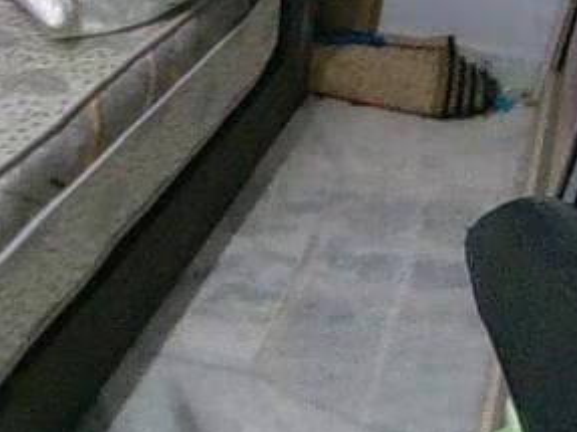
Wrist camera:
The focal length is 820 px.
Question: What's the depth of the spot at pixel <264, 3> in this frame?
a) 60.9 centimeters
b) 128.0 centimeters
Answer: b)

Question: Please tell me the depth of the spot at pixel <121, 274> as seen from the camera.
a) 449.3 centimeters
b) 947.5 centimeters
c) 213.1 centimeters
d) 101.0 centimeters
Answer: d)

Question: The spot at pixel <575, 368> or the spot at pixel <300, 362>: which one is farther away from the camera?
a) the spot at pixel <300, 362>
b) the spot at pixel <575, 368>
Answer: a)

Question: Find the depth of the spot at pixel <194, 71>.
a) 23.9 centimeters
b) 109.1 centimeters
c) 51.1 centimeters
d) 11.2 centimeters
Answer: b)

